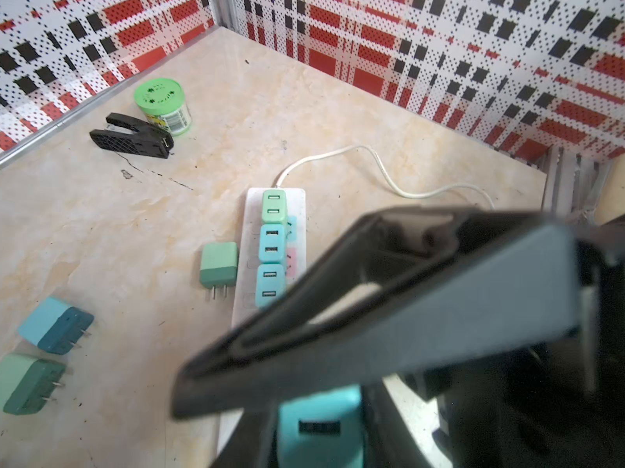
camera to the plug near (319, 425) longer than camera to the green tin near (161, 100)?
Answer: nope
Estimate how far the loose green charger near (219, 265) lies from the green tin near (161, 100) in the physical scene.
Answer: around 0.26 metres
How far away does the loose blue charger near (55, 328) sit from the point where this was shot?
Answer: around 0.27 metres
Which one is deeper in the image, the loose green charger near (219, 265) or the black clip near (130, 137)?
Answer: the black clip
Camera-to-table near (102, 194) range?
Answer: around 0.38 metres
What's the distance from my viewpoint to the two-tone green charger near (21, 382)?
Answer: around 0.25 metres
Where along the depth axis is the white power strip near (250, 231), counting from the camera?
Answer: around 0.32 metres
